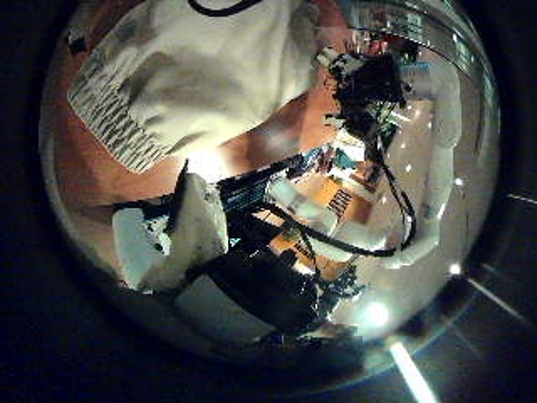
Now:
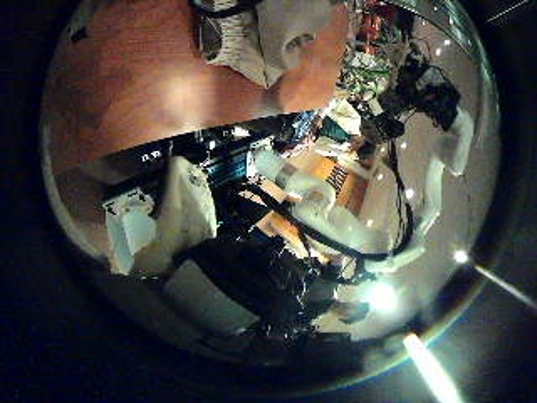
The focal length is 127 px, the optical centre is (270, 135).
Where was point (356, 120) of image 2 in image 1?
[361, 148]
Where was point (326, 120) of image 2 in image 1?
[332, 148]
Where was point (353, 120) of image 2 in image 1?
[358, 148]
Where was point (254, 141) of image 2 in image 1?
[273, 174]
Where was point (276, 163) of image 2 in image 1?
[289, 193]
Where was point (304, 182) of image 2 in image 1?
[312, 210]
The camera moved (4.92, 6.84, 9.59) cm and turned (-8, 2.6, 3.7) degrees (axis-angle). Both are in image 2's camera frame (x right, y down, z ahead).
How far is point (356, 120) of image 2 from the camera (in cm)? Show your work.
Same point in image 1: (361, 148)
Lens distortion: too large to triangulate
Depth ≈ 102.5 cm
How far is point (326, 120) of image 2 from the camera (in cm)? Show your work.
Same point in image 1: (332, 148)
Lens distortion: small
With the camera's turn undone = (332, 148) rotated by (8, -2.6, -3.7) degrees = (325, 126)
Disparity in y = 126 − 120 = 6 px, too small to triangulate
Depth ≈ 115.6 cm
